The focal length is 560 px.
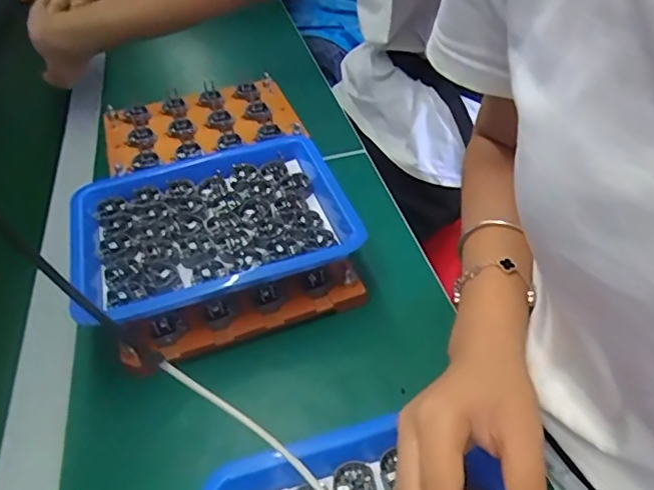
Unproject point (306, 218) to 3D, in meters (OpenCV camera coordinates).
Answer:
(-0.016, -0.022, 0.463)

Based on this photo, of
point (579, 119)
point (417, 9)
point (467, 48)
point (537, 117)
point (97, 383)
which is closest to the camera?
point (579, 119)

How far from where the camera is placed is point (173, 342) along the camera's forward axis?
1.388ft

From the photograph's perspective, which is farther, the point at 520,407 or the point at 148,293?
the point at 148,293

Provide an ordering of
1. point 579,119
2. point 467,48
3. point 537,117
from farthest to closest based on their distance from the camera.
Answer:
point 467,48 > point 537,117 > point 579,119

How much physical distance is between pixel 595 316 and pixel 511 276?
0.354ft

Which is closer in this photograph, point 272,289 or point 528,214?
point 528,214

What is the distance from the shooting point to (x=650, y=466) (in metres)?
0.252

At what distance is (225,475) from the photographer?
334 mm

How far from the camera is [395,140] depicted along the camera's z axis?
0.808 metres

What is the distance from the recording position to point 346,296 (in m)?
0.446

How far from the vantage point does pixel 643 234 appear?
0.655 ft

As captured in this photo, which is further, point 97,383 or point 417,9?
point 417,9

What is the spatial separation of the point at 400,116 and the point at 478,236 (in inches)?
18.25

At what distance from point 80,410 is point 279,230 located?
19.3 centimetres

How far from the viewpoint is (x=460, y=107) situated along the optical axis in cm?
79.2

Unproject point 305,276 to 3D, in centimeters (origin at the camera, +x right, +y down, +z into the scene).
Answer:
(-1.7, 2.5, 44.5)

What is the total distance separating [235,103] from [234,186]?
0.139m

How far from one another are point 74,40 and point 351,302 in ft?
1.452

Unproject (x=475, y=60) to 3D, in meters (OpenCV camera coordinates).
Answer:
(0.083, -0.104, 0.311)

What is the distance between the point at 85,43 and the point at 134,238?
32.8 centimetres

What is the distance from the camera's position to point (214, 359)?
0.427 metres

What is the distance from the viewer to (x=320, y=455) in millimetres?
340
